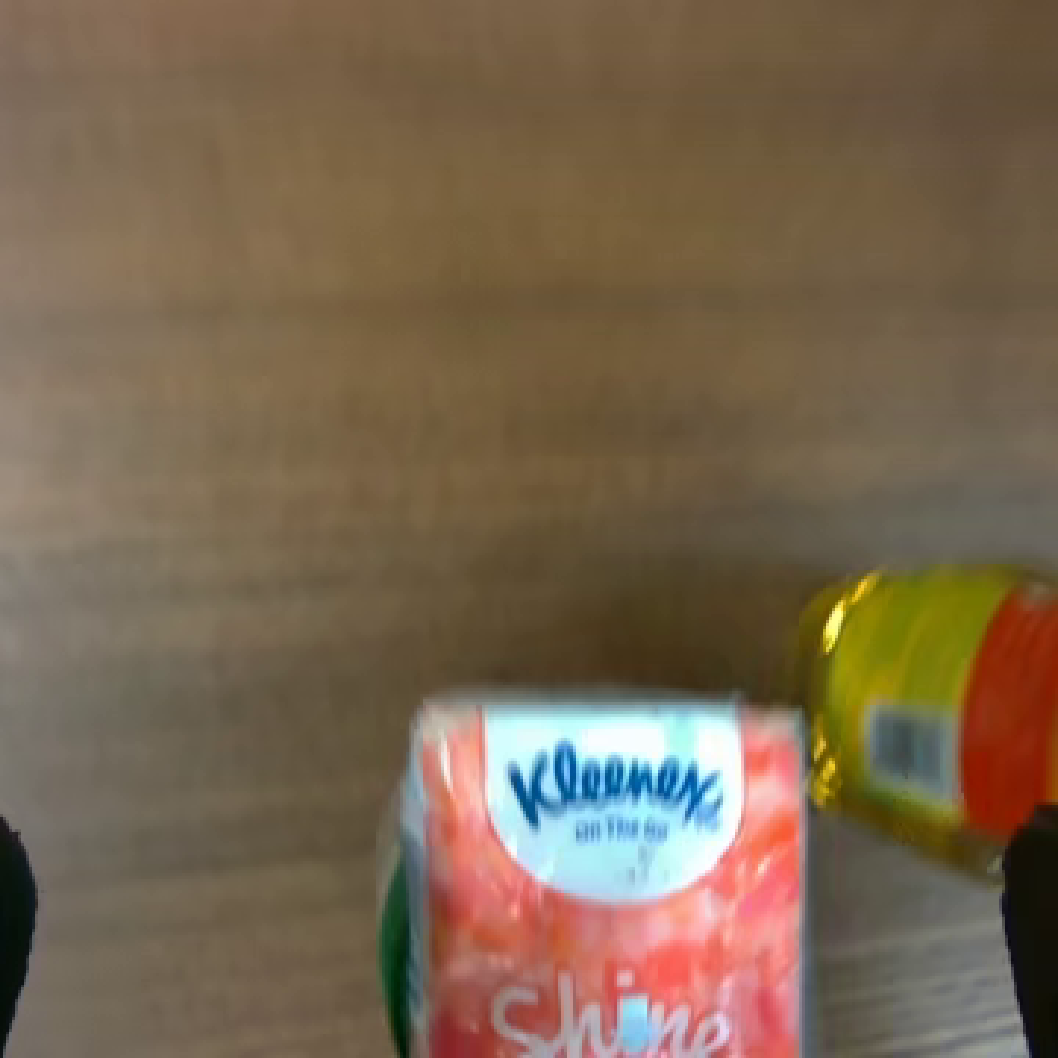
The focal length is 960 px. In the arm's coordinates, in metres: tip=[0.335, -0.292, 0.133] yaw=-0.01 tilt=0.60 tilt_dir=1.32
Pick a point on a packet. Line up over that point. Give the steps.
Packet: pixel (606, 824)
Where the gripper would land: (474, 816)
Error right in the picture ≈ 0.018 m
Error up in the picture ≈ -0.001 m
Picture right, in the arm's axes = (cos(yaw), sin(yaw)) = (cos(-0.01), sin(-0.01)) = (1.000, -0.010)
Picture up, in the arm's axes = (-sin(yaw), cos(yaw)) = (0.010, 1.000)
Move = error right × picture right + error up × picture up = 0.018 × (1.000, -0.010) + (-0.001) × (0.010, 1.000) = (0.018, -0.001) m
New position = tip + move = (0.335, -0.292) + (0.018, -0.001) = (0.353, -0.293) m
Length of the move = √(0.018² + (-0.001)²) = 0.018 m
Lined up already (within 0.02 m)? 0.018 < 0.02, so yes
